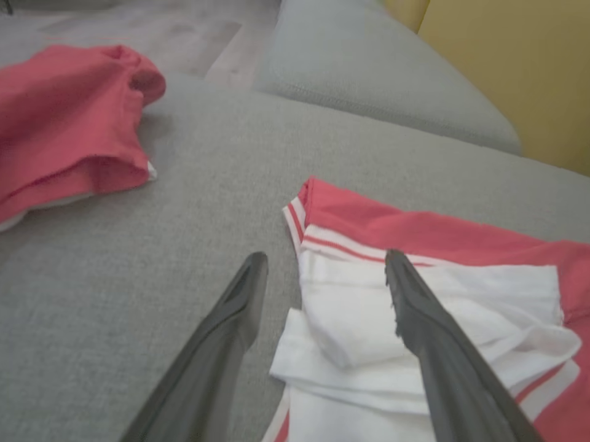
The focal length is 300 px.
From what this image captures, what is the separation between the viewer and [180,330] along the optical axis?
0.140 meters

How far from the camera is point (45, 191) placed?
16.1cm

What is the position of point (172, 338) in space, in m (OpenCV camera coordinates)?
(-0.055, 0.053, 0.138)

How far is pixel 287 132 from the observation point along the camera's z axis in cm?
29.1

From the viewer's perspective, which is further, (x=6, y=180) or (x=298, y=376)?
(x=6, y=180)

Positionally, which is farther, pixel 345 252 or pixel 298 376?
pixel 345 252

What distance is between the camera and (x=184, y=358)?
2.61 inches

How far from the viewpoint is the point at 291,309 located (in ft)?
0.492

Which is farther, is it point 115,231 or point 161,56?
point 161,56

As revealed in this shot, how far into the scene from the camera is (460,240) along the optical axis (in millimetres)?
188

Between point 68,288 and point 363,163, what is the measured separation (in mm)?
225

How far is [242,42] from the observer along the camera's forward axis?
1.772m

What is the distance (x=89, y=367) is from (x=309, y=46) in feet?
2.180

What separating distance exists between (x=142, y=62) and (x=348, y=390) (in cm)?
26.1

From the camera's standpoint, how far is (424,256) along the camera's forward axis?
6.94 inches

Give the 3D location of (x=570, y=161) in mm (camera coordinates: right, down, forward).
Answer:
(546, -121, 535)

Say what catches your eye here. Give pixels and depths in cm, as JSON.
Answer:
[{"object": "grey back cushion", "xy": [375, 80], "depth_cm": 55.7}, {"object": "white cloth", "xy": [356, 318], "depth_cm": 13.8}]

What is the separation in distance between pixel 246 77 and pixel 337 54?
91.6 centimetres
